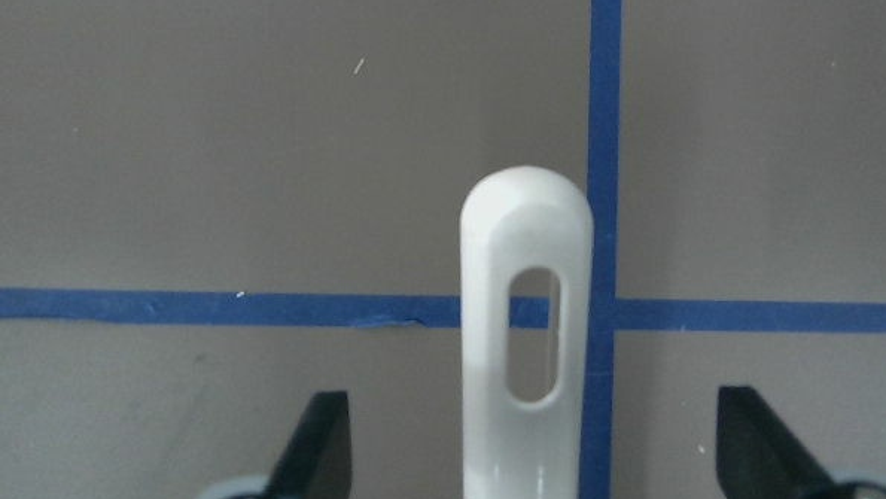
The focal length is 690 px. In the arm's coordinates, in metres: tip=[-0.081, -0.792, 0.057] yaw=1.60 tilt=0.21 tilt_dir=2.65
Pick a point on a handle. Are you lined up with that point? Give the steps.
Handle: pixel (524, 219)
Spot straight below the gripper: (503, 365)
Error right in the picture ≈ 0.007 m
Error up in the picture ≈ 0.044 m
Picture right, in the arm's axes = (cos(yaw), sin(yaw)) = (cos(1.60), sin(1.60)) = (-0.029, 1.000)
Picture up, in the arm's axes = (-sin(yaw), cos(yaw)) = (-1.000, -0.029)
Move = error right · picture right + error up · picture up = 0.007 · (-0.029, 1.000) + 0.044 · (-1.000, -0.029) = (-0.044, 0.006) m
New position = tip + move = (-0.081, -0.792) + (-0.044, 0.006) = (-0.125, -0.786) m
Length of the move = √((-0.044)² + 0.006²) = 0.044 m
Lined up (within 0.02 m)? 0.044 ≥ 0.02, so no
